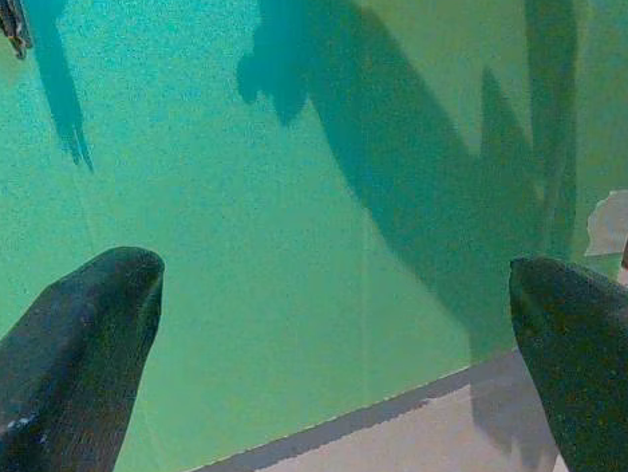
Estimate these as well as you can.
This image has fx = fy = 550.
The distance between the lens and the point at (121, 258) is 0.091 m.
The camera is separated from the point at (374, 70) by 0.236 m.
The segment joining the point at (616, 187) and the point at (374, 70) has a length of 0.194 m.
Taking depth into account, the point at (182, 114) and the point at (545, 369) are 0.165 m apart.
